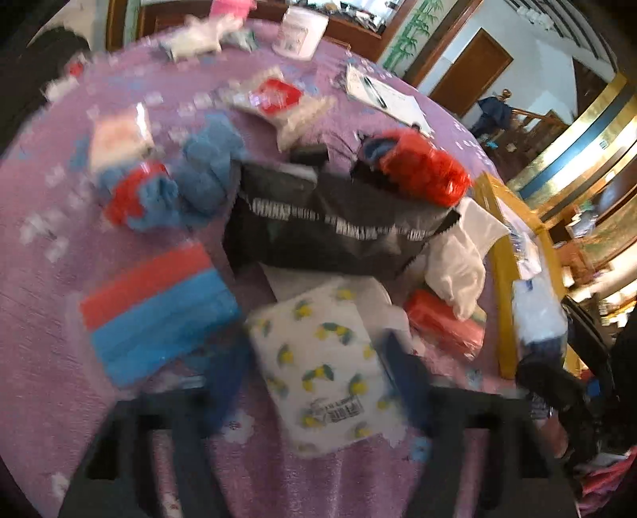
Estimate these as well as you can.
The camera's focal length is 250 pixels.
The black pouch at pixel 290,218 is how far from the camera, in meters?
Around 0.106 m
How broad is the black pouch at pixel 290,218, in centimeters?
Around 4.9 cm
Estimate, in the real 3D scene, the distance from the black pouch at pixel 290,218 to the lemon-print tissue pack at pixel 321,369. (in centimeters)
Around 6.6 cm
